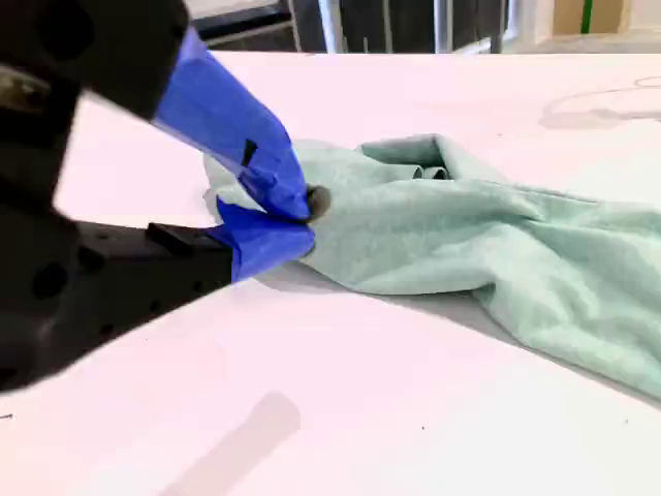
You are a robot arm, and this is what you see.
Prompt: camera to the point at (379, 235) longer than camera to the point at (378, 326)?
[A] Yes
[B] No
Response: A

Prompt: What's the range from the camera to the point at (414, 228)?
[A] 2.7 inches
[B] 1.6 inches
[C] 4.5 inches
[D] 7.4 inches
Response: D

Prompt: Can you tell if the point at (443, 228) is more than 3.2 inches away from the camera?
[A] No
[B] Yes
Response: B

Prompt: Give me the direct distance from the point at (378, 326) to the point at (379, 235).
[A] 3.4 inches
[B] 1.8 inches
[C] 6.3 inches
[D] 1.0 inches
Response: B

